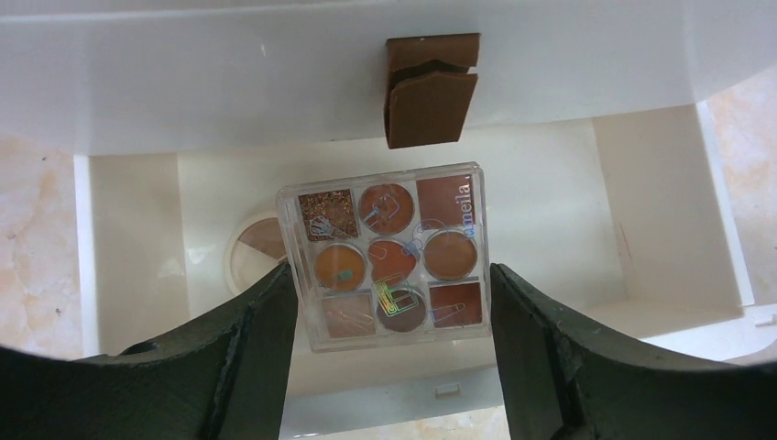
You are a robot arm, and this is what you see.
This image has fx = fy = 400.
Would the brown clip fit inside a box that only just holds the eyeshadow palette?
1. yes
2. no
1.
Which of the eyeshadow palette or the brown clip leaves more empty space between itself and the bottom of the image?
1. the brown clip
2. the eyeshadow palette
1.
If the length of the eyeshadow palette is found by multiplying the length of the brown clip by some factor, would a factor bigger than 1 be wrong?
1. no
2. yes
1.
